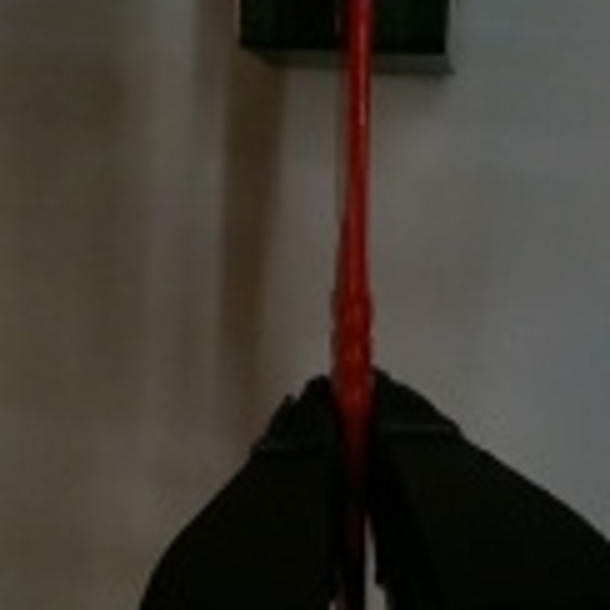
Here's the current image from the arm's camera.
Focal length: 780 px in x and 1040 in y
The picture puts the point at column 222, row 192 at a depth of 201 mm.
The point at column 517, row 152 is at a depth of 192 mm.
The camera sees the point at column 562, row 72 at a depth of 189 mm.
The real-world distance between the point at column 602, row 67 and the point at column 177, row 92 is approximately 104 mm.
The camera's distance to the point at column 602, row 67 comes out to 187 mm.
The camera sees the point at column 177, row 92 at a depth of 199 mm.
In camera coordinates, the point at column 292, row 267 has a depth of 201 mm.
